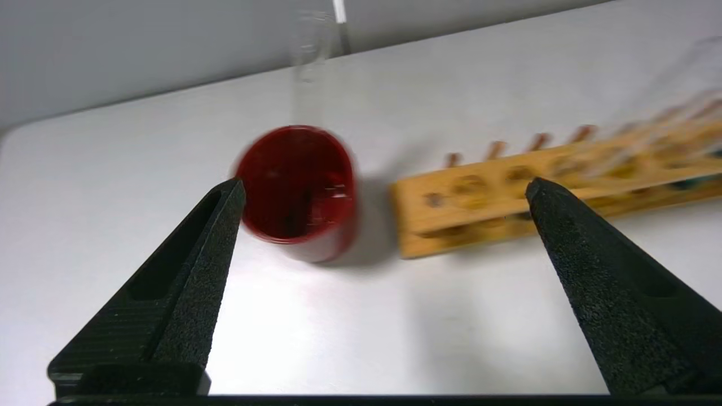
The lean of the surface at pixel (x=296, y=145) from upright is 6°.
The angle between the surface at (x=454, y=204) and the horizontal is 5°.
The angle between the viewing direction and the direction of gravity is 21°.
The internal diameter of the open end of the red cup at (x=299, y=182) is 7.5 centimetres.
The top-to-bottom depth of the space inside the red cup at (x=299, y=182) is 8.6 centimetres.
